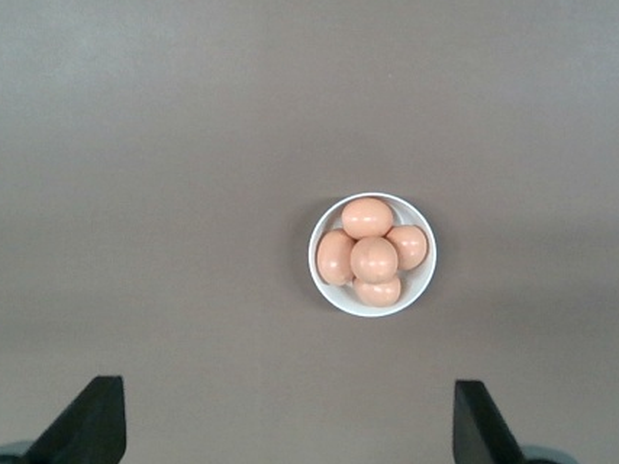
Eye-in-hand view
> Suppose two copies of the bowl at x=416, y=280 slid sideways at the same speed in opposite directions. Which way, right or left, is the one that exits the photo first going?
right
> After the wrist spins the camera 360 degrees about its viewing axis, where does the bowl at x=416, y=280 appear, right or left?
right
